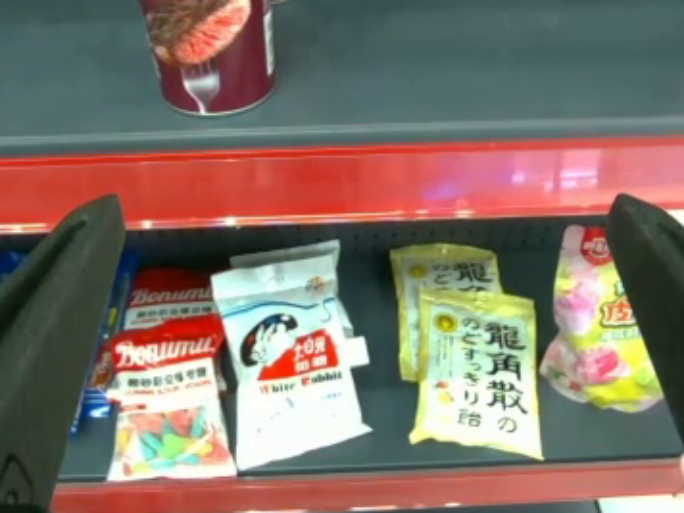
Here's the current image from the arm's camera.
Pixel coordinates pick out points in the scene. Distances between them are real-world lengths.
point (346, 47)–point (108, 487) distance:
497 millimetres.
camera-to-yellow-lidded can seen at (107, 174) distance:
No yellow-lidded can in view.
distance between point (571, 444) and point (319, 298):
304 millimetres.
